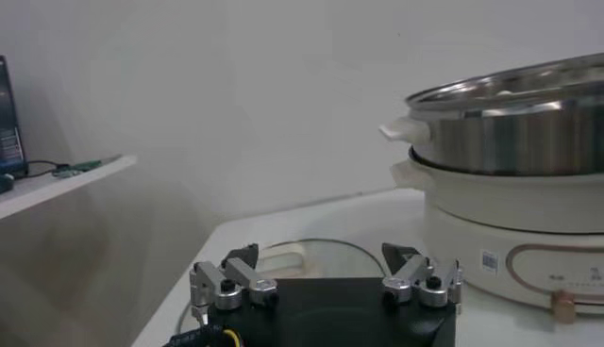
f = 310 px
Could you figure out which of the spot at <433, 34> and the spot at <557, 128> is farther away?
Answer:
spot at <433, 34>
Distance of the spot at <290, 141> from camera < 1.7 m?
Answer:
yes
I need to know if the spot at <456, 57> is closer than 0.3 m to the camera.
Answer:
no
